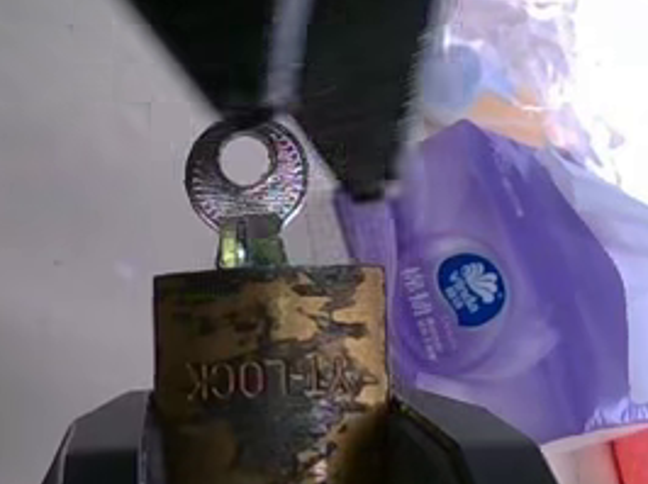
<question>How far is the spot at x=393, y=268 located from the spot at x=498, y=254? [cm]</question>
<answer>3.3</answer>
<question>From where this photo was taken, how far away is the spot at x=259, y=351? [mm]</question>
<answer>93</answer>
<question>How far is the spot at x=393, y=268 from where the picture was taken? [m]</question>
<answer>0.321</answer>
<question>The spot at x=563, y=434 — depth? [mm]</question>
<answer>290</answer>
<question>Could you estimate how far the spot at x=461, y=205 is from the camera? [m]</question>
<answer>0.316</answer>
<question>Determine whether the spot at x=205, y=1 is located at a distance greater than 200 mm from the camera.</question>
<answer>No.</answer>
